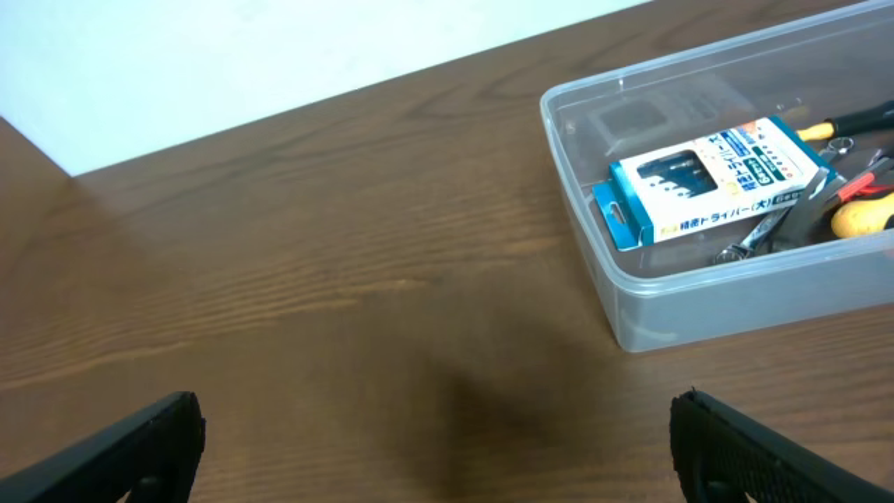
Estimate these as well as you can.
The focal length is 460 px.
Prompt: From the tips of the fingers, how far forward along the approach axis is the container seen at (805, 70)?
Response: ~30.0 centimeters.

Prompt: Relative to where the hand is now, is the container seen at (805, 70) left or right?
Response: Right.

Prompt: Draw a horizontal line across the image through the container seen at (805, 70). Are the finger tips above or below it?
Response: Below.

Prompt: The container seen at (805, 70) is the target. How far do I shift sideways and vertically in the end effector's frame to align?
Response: Right by 27.3 centimeters; up by 4.5 centimeters.

